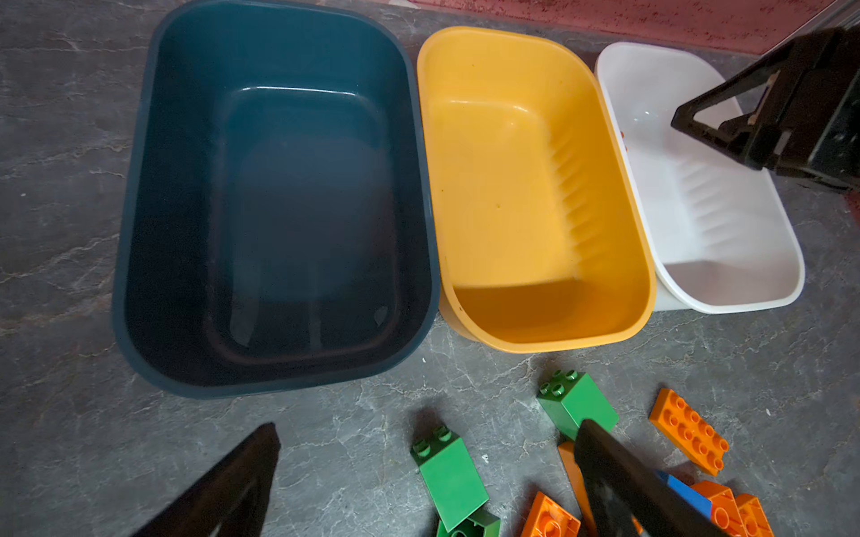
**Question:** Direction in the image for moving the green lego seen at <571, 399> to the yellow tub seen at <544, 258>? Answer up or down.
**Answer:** up

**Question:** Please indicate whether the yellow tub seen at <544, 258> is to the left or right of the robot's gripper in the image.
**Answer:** right

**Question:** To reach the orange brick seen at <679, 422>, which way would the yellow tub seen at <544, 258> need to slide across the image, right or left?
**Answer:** right

